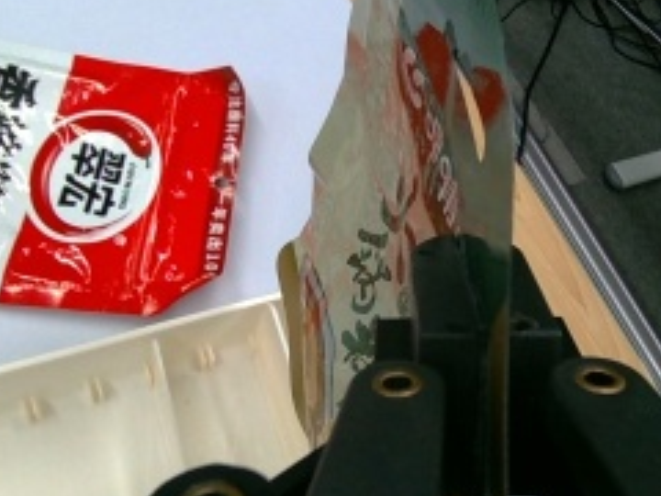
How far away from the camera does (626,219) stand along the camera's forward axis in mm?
1350

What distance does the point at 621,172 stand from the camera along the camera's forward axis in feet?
4.471

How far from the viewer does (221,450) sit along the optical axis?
29.4cm

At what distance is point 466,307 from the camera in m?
0.082

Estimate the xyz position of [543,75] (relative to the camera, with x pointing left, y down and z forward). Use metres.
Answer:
(-0.555, -0.448, 1.491)

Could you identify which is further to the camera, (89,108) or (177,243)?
(89,108)

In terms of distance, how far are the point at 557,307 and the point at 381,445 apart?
37.8 centimetres

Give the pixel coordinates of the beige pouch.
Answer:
[411,147]

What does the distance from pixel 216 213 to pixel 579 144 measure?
1302 mm

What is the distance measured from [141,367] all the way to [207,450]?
5.0cm

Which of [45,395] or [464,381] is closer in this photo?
[464,381]

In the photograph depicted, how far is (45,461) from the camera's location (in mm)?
278

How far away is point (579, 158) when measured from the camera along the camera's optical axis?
1.400 m

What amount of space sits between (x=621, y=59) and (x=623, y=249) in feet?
2.068

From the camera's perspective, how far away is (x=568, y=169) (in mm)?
1372

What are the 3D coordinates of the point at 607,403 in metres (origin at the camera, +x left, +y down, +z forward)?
(-0.031, 0.017, 0.063)

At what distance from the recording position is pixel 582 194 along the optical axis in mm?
1351
